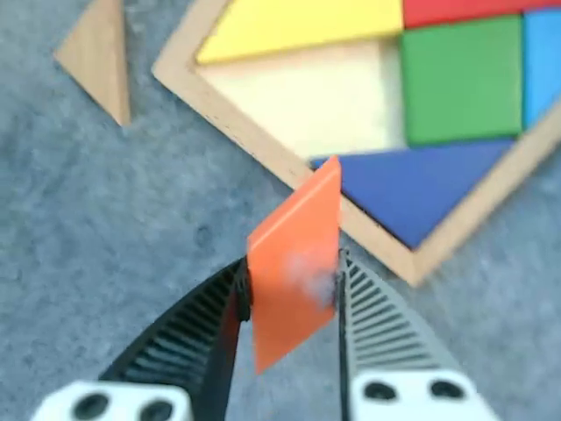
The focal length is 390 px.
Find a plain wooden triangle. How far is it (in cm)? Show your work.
Pixel: (95, 58)
Opposite edges: (61, 66), (126, 62)
Apparent size = sqrt((126 - 61)**2 + (66 - 62)**2) = 65 px
Actual size ~ 2.5 cm
Distance from the camera = focal length * actual size / apparent size = 390 * 2.5 / 65 = 15.0 cm
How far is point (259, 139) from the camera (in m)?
0.145
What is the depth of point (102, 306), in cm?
17.6
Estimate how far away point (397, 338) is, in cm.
9.0
